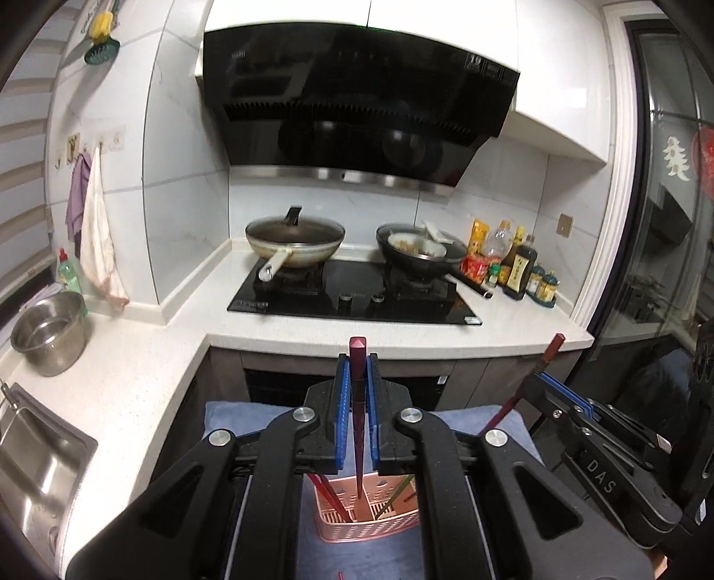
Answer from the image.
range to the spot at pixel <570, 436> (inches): 4
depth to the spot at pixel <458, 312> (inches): 33
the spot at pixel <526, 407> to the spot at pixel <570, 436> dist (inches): 44
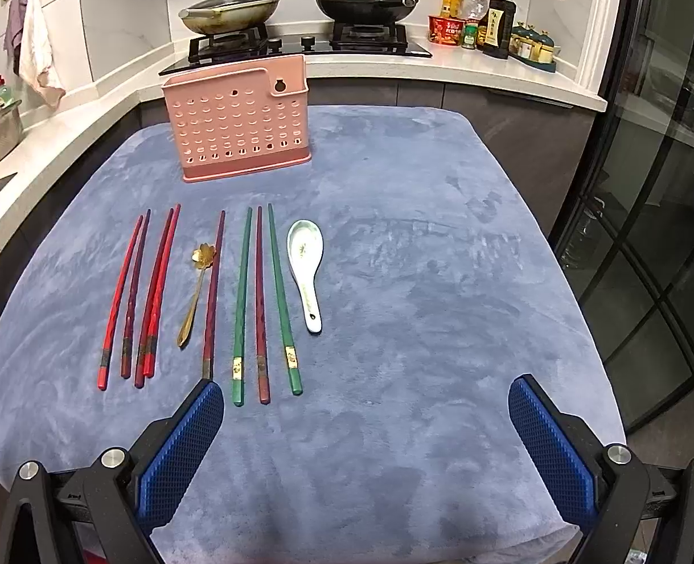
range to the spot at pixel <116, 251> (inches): 14
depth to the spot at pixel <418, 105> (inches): 32
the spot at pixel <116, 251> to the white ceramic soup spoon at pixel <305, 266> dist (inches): 10
